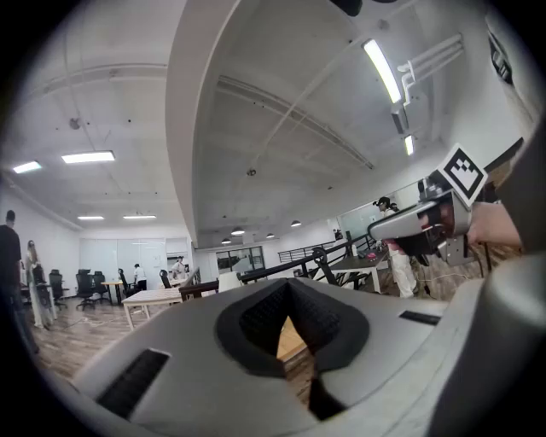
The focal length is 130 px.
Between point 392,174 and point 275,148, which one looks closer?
point 275,148

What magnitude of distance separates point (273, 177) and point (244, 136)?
1667mm

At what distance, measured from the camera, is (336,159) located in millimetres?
3563

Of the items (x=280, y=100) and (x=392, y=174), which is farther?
(x=392, y=174)

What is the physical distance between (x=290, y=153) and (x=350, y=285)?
3.272 m

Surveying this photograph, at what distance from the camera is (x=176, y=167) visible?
1013 millimetres

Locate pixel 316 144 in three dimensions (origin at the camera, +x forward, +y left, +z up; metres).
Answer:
(2.871, -0.903, 1.732)

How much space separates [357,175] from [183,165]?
5666mm

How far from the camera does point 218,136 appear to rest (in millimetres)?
2104

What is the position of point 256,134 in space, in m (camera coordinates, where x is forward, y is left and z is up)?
(2.281, 0.470, 1.597)

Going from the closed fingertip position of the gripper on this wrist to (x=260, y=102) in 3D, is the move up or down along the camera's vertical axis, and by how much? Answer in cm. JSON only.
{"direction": "up", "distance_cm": 170.6}

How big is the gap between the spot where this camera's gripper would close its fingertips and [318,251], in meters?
1.154

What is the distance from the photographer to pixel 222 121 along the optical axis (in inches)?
71.47

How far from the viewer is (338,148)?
3116 mm

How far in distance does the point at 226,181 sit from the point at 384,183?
5495 mm

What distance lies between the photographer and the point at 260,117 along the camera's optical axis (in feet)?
6.331

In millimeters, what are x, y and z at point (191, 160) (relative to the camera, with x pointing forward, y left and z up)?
(1005, 825, 513)

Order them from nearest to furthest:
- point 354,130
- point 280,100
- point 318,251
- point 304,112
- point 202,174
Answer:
point 318,251, point 280,100, point 304,112, point 354,130, point 202,174

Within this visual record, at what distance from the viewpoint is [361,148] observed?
304.3 centimetres

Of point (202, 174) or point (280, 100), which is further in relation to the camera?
point (202, 174)

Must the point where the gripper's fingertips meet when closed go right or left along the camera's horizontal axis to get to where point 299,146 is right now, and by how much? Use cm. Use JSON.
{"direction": "right", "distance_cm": 44.1}

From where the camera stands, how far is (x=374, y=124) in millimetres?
2215

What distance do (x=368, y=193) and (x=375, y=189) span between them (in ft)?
1.050

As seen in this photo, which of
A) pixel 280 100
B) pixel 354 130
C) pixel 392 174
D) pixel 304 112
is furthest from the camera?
pixel 392 174

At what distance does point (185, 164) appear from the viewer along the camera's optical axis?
102.3 centimetres

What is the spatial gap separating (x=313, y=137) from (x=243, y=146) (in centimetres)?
157.6

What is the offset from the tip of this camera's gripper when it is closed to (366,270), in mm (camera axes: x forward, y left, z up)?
(1176, -1011, -601)
